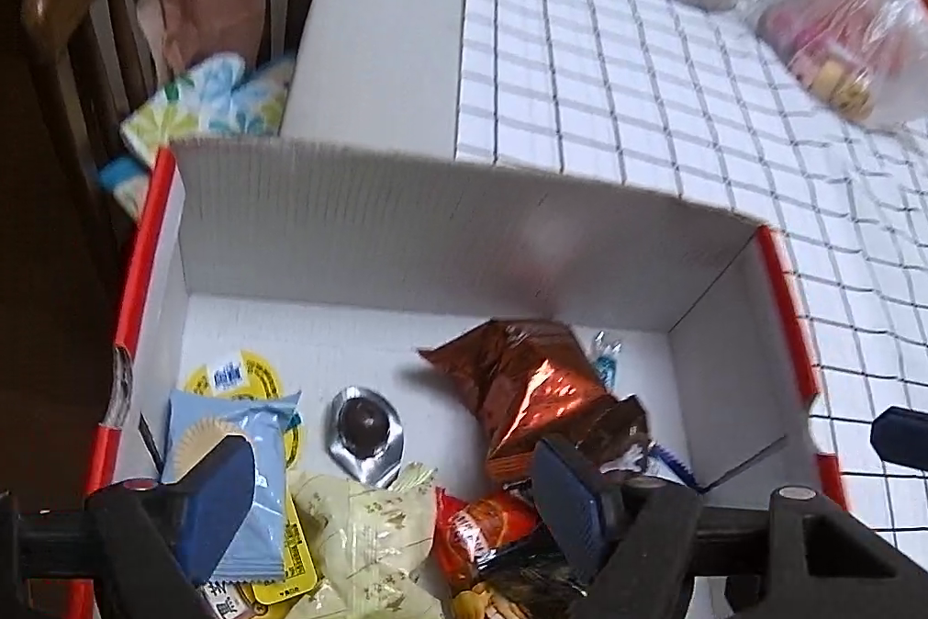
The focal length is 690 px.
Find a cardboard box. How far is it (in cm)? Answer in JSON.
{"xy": [402, 216], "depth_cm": 30.3}
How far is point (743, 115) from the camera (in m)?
0.537
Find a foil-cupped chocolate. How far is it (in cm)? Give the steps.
Location: (362, 430)
Edges: (326, 437), (403, 437)
Apparent size = 403 - 326 = 77 px
Physical size: about 3.6 cm
Depth = focal length * physical size / apparent size = 690 * 3.6 / 77 = 32.3 cm
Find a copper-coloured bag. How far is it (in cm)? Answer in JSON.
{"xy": [531, 390], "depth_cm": 28.3}
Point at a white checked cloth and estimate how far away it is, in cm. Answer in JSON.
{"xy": [677, 86], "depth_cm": 53.8}
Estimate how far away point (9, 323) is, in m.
1.085
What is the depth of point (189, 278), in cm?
33.3
